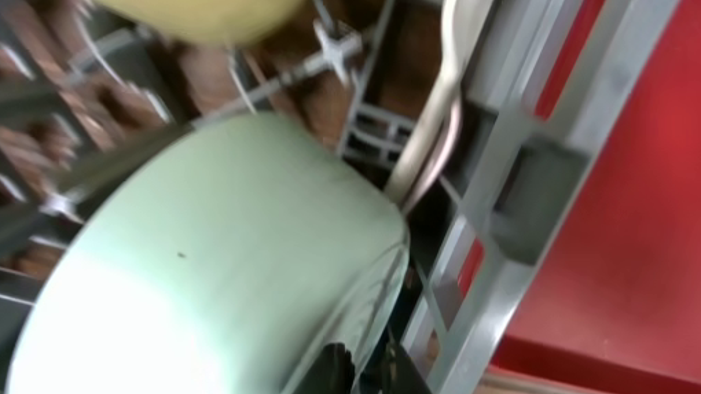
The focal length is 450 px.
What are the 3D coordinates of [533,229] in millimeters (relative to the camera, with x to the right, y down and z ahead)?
(45, 8, 107)

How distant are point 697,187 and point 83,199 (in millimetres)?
257

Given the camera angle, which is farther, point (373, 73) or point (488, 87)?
point (373, 73)

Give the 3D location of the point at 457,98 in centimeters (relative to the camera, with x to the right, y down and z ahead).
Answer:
(3.4, -3.1, 14.0)

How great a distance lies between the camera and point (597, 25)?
9.3 cm

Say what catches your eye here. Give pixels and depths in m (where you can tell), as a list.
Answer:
- pale green bowl [202, 305]
- white utensil handle [457, 44]: 0.132 m

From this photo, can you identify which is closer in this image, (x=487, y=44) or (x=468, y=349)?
(x=468, y=349)

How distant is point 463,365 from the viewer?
113 mm

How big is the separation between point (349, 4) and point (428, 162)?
2.73 inches

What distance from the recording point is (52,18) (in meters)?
0.175

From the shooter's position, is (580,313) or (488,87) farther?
(580,313)

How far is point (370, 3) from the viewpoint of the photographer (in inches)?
6.66

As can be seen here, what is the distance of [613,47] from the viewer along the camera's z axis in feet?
0.289

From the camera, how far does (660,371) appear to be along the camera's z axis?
0.236m

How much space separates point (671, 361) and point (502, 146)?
203 mm

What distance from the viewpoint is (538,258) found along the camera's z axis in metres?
0.104

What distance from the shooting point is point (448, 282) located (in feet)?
0.483

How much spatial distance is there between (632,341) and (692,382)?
4.9 cm
